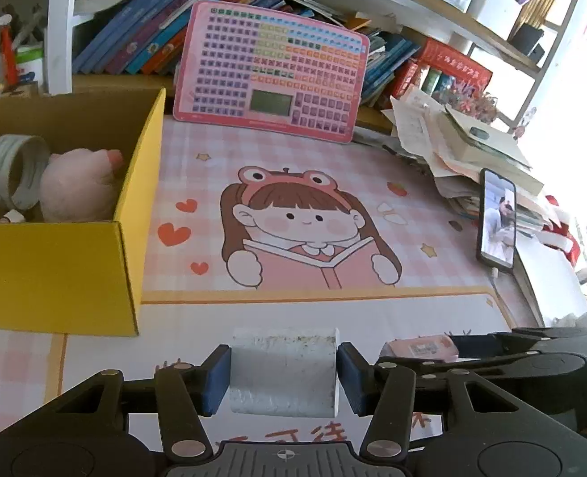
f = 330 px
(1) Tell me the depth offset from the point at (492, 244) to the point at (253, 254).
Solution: -4.1 in
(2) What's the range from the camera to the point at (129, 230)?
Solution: 7.3 in
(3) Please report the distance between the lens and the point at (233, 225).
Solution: 13.9 in
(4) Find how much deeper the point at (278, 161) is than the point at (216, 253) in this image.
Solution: 6.3 in
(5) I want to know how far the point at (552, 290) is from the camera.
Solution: 17.2 in
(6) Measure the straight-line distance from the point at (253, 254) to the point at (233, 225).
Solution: 1.8 in
